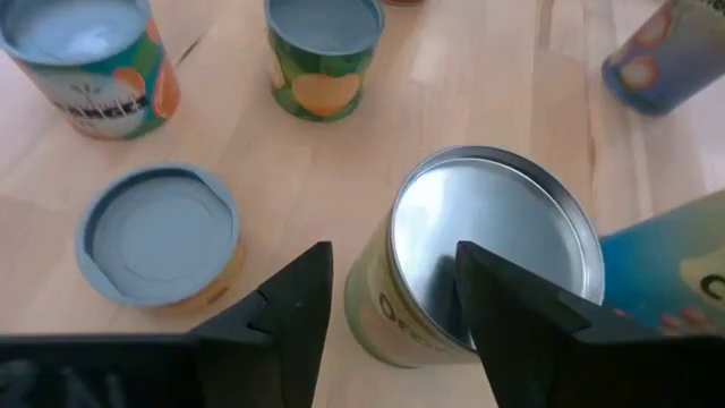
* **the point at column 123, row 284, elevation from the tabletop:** 2.8 cm.
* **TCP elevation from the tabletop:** 8.8 cm.
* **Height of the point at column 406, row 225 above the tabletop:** 9.1 cm.
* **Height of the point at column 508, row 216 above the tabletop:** 9.0 cm.
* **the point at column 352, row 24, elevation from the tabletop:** 5.1 cm.
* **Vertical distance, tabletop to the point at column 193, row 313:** 0.0 cm.
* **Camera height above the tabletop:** 19.1 cm.
